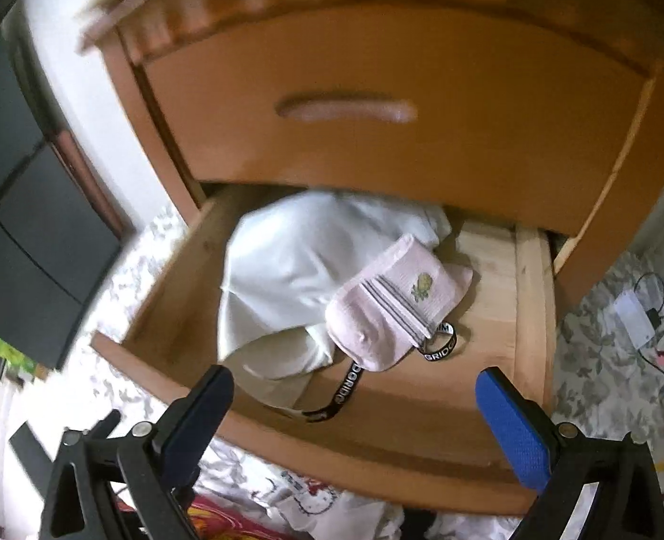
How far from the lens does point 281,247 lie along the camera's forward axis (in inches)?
9.75

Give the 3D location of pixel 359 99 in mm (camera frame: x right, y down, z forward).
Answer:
(16, -110, 165)

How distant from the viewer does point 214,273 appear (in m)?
0.324

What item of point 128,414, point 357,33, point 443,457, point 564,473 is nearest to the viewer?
point 564,473

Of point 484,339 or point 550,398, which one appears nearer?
point 550,398

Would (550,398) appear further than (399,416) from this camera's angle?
No

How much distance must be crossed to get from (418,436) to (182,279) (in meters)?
0.275

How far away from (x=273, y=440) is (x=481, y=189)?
0.209m

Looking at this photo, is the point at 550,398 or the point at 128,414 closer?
the point at 550,398

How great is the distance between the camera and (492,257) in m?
0.291

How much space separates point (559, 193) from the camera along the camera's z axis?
153 mm

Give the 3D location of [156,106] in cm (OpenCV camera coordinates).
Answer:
(-16.8, -15.5, 20.7)

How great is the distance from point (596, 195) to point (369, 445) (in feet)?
0.858

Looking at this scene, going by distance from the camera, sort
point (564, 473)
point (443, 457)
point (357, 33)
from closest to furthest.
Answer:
point (564, 473), point (357, 33), point (443, 457)

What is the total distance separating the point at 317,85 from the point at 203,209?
205mm

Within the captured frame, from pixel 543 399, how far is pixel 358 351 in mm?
151

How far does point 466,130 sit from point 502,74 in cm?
4.6

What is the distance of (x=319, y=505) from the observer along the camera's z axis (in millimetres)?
227

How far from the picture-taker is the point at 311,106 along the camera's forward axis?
18.0 cm

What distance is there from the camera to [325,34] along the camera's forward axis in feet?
0.432

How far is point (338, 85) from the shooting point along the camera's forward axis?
0.526 ft

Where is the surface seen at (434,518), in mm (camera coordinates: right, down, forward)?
(126, 319, 255)

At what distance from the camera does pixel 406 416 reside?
21.5 cm
